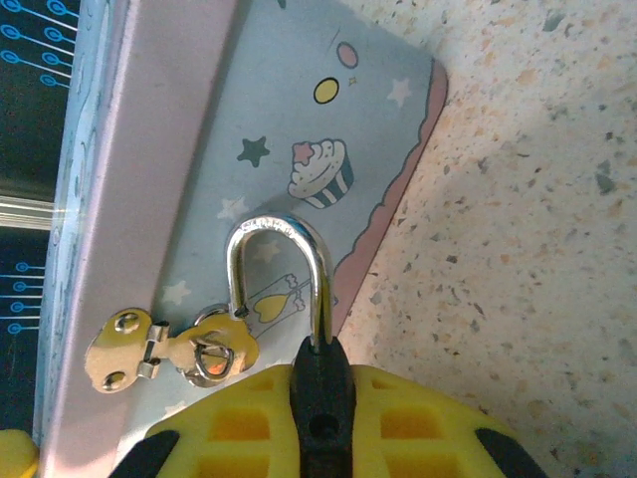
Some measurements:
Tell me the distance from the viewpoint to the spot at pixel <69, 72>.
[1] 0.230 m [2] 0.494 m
2

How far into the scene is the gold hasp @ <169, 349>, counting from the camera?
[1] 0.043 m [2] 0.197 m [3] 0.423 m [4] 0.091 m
4

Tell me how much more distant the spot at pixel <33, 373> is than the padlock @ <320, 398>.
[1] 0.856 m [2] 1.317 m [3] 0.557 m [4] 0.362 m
3

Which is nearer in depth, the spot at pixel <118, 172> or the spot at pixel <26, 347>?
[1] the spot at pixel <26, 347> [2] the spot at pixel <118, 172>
2

